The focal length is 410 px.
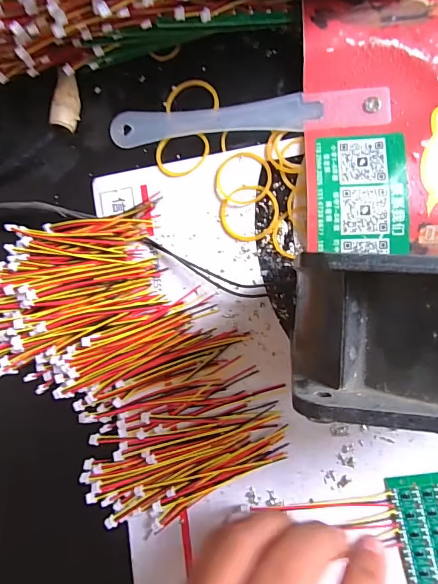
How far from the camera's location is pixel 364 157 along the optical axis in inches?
8.04

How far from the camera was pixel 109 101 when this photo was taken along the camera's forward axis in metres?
0.24

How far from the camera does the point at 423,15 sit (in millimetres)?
200

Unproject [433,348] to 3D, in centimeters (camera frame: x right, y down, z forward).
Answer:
(5.1, 1.3, 9.8)

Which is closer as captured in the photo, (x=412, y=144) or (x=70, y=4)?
(x=70, y=4)

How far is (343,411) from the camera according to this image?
94mm

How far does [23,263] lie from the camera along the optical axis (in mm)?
230

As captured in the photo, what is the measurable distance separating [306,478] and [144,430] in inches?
3.38

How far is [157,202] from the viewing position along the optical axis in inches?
8.83

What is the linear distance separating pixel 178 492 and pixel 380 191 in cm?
18.6

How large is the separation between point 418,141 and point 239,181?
3.68 inches

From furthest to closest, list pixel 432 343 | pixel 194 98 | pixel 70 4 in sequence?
pixel 194 98 → pixel 70 4 → pixel 432 343

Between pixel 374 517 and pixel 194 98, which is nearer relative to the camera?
pixel 374 517

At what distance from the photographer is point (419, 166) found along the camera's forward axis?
0.20 m

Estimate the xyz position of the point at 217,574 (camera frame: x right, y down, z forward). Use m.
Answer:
(-0.001, 0.107, 0.165)

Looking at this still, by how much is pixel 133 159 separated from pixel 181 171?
0.03 meters

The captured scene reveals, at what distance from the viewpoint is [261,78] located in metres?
0.22

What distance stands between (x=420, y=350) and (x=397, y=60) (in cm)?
17.4

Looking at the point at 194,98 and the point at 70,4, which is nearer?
the point at 70,4

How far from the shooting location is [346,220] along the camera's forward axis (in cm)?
20.3

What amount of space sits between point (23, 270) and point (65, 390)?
0.07m

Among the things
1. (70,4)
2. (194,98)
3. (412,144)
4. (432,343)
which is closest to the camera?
(432,343)

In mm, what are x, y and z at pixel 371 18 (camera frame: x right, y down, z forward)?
(80, -145, 202)
